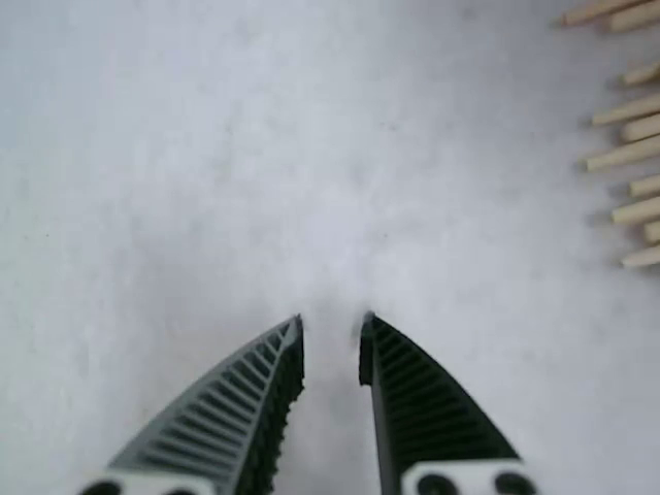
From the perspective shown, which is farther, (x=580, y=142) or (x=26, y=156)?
(x=26, y=156)

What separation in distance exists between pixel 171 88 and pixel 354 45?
0.078 metres

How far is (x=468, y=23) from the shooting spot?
15.1cm

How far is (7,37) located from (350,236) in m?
0.220

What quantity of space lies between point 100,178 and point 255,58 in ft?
0.272

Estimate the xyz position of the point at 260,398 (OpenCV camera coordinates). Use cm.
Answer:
(-1.5, 3.1, 9.9)

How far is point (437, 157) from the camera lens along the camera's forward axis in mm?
147

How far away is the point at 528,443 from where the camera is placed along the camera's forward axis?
4.89 inches

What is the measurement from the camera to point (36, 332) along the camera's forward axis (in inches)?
7.71

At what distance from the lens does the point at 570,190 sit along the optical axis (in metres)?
0.132

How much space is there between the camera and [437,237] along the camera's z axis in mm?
142

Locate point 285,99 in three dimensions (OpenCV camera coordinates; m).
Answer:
(-0.016, -0.055, 0.171)

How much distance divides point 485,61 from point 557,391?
100 millimetres

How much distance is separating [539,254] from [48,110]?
218 millimetres

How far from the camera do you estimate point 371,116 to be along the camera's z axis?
15.7cm

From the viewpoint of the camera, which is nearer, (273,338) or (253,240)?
(273,338)

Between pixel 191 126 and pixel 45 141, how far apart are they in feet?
0.263

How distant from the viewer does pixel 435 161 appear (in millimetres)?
147

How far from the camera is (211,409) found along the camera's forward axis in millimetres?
92

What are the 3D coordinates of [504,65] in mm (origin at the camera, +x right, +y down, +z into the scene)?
(54, -57, 144)

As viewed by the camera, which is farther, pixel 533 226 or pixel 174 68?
pixel 174 68
